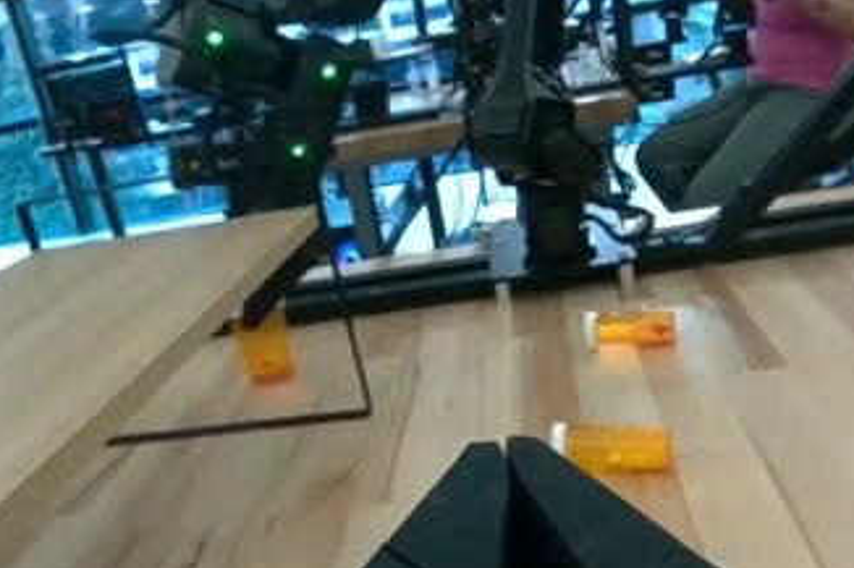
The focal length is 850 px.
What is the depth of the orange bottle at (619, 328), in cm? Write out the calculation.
Actual size ~ 6.2 cm
Edge pixels: (585, 328), (674, 328)
Size in pixels = 674 - 585 = 89 px
Depth = focal length * actual size / size in pixels = 850 * 6.2 / 89 = 59.2 cm
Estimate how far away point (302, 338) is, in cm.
75.4
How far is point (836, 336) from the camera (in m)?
0.57
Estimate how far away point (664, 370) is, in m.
0.56
